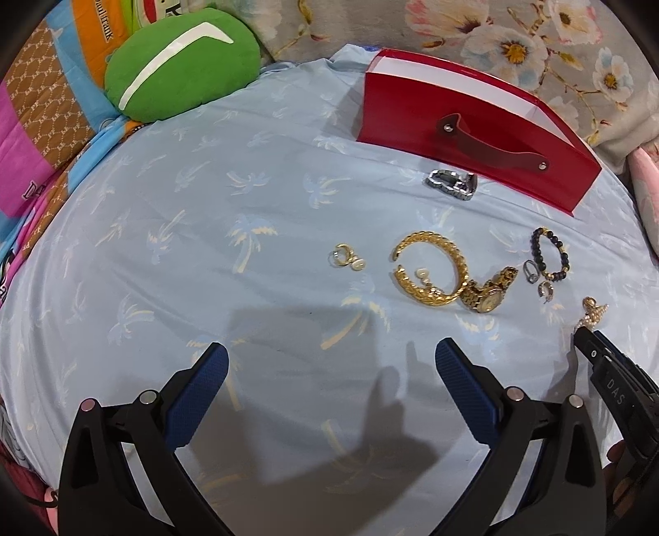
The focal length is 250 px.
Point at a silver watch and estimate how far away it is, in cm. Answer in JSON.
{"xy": [452, 183], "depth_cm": 22.4}
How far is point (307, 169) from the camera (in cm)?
23.8
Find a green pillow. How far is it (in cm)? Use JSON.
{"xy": [209, 67], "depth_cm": 34.8}
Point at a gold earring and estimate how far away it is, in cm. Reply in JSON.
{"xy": [344, 255], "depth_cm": 18.1}
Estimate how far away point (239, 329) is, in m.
0.149
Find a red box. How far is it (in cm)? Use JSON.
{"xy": [428, 106], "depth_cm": 20.8}
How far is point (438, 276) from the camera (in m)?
0.171
